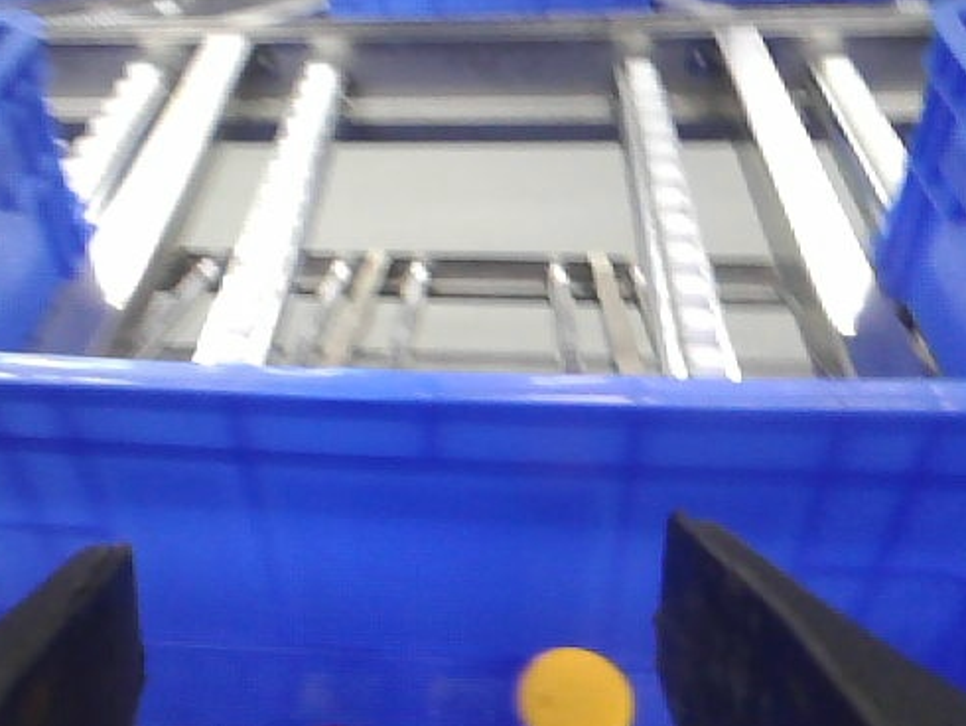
how much to move the arm left or right and up or down so it lines up with the yellow button
(in centimetres)
Answer: 6.3cm right and 16.2cm down.
Would a 30cm advance of the TCP along its approach vector fall short of the yellow button? Write 1 for yes and 0 for no.
Answer: 0
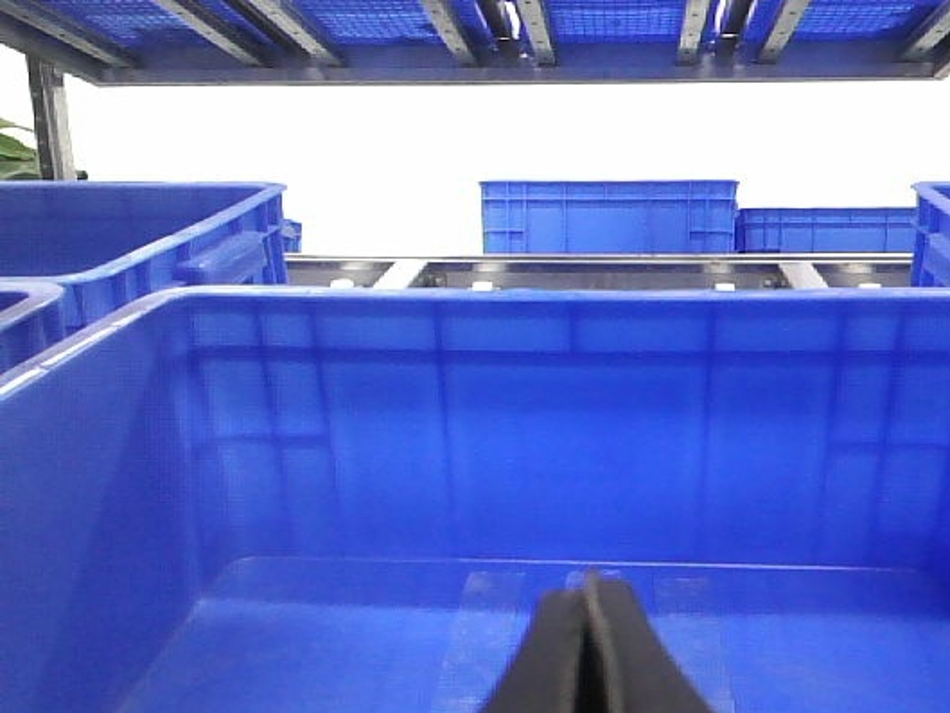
Would a 64cm advance of the TCP along its approach vector fall short of the deep blue crate at column 284, row 543? Write 1 for yes and 0 for no.
Answer: 0
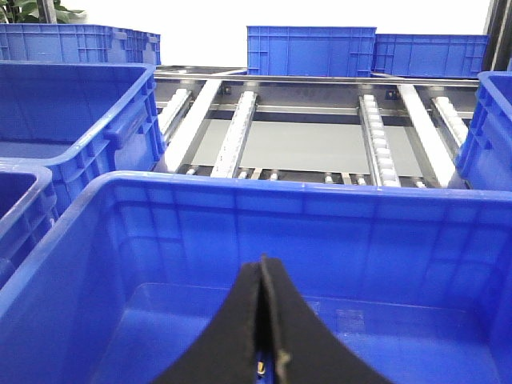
Would a 18cm advance of the TCP along its approach vector fall short of the blue box at column 402, row 270? Write 1 for yes and 0 for no.
Answer: 1
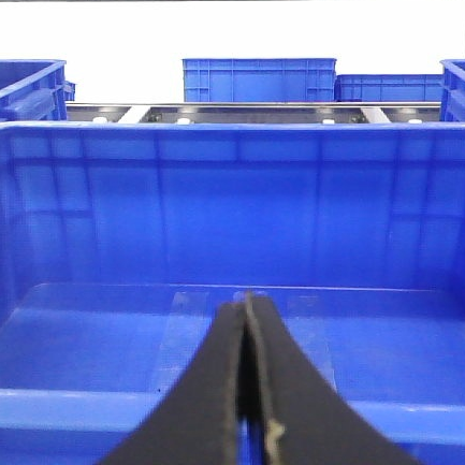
Would a 44cm advance of the TCP along its approach vector fall short of the deep blue crate at column 413, row 260? Write 1 for yes and 0 for no.
Answer: 0
